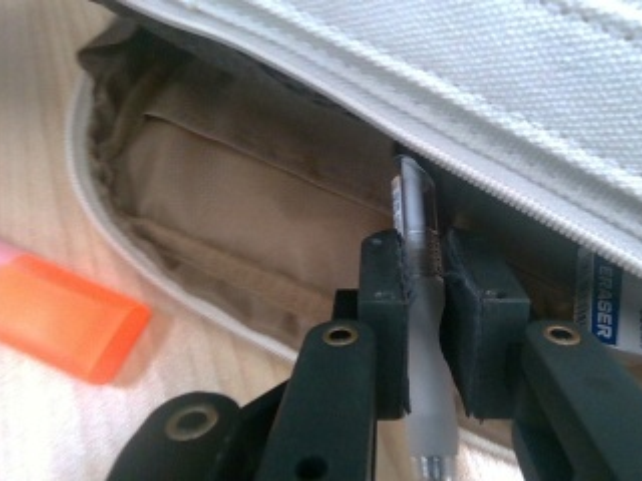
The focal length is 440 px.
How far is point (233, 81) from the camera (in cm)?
15.4
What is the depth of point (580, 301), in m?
0.119
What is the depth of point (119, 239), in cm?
12.4
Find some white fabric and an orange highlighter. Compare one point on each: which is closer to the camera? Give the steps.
White fabric: at (616, 111), depth ≈ 6.3 cm
Orange highlighter: at (39, 307), depth ≈ 11.9 cm
Compare the depths: 6.3 < 11.9
Closer to the camera: white fabric
